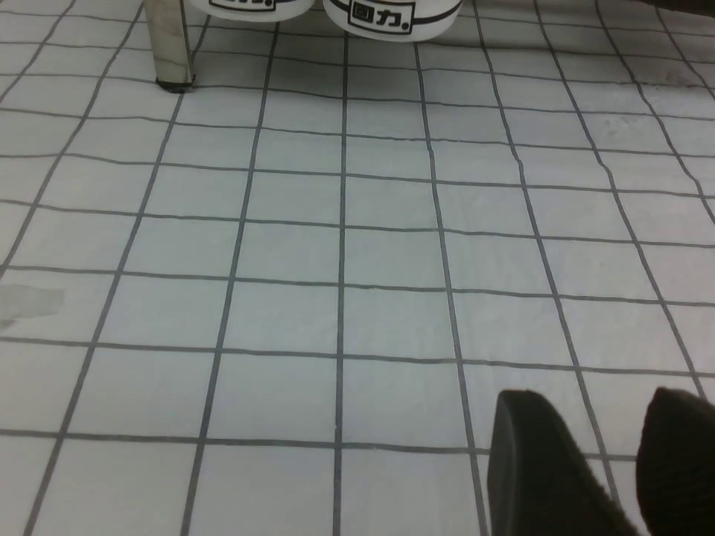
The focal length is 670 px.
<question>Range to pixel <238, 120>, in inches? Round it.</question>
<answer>18 in or so.</answer>
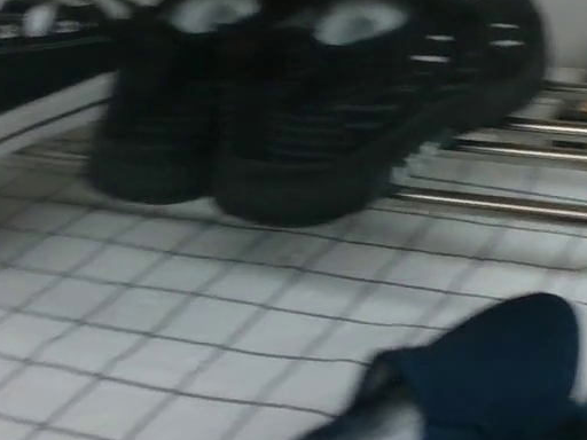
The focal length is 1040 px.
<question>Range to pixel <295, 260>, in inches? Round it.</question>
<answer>25 in or so.</answer>
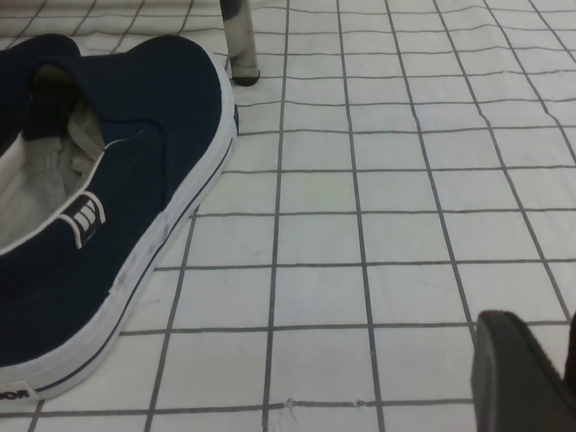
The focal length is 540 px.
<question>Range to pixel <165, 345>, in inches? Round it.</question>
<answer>10 in or so.</answer>
